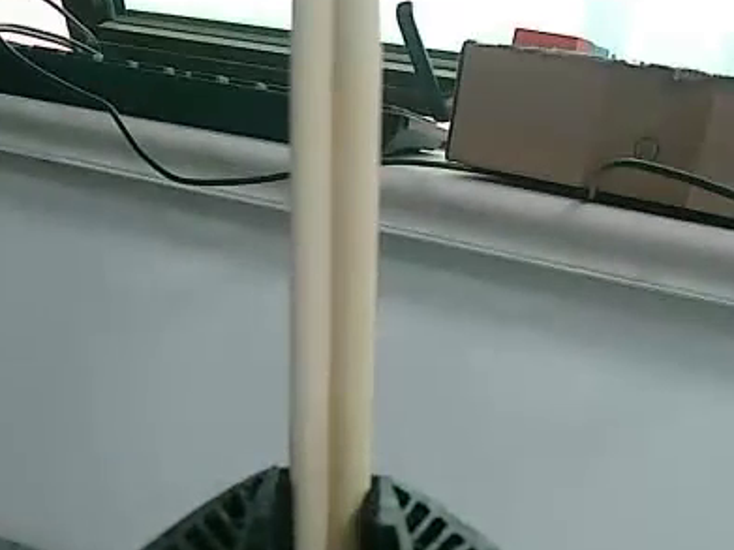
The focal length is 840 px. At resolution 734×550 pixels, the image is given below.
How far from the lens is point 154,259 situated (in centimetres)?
44.3

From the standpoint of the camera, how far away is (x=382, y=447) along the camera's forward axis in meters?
0.414

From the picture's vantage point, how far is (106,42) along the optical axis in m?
0.844

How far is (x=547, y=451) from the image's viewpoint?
382mm

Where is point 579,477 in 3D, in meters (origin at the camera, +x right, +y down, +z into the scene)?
(0.096, 0.092, 0.379)

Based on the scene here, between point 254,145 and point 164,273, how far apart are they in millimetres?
100

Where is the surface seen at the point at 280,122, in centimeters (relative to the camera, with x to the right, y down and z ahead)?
(-3.8, -6.7, 38.1)

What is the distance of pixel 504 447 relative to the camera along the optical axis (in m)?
0.390

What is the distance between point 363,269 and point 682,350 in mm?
267

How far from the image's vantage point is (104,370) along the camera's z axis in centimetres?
46.7

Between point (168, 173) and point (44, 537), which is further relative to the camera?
point (44, 537)

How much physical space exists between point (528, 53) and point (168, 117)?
0.550ft

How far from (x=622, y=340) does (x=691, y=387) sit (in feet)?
0.111

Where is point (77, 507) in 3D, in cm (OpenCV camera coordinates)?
(-16.9, 13.6, 48.9)

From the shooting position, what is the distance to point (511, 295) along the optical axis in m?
0.377

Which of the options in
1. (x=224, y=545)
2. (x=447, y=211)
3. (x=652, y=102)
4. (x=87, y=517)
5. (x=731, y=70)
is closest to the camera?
(x=224, y=545)

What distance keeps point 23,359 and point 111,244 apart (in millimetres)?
96

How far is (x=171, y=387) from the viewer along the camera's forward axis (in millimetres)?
453

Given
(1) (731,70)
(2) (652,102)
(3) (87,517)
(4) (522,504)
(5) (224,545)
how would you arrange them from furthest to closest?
(1) (731,70) > (3) (87,517) > (4) (522,504) > (2) (652,102) > (5) (224,545)

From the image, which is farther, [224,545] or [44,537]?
[44,537]

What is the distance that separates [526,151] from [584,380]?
0.343ft

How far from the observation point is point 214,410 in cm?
44.5

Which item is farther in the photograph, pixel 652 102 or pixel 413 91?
pixel 413 91
